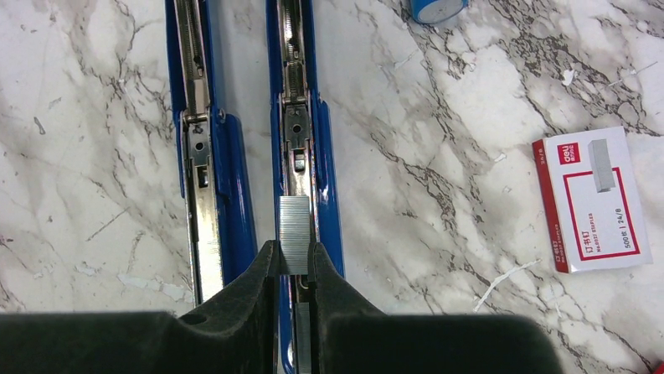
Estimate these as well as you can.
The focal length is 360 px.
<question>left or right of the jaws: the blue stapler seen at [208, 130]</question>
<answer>left</answer>
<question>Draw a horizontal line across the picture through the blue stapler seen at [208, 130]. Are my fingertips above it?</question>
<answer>no</answer>
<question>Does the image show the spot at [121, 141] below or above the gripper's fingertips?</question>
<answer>above</answer>
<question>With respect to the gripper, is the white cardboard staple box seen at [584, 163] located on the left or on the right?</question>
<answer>right</answer>
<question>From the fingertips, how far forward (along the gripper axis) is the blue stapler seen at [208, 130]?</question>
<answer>around 60 millimetres</answer>
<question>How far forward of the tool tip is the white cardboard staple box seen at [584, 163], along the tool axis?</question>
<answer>around 48 millimetres</answer>
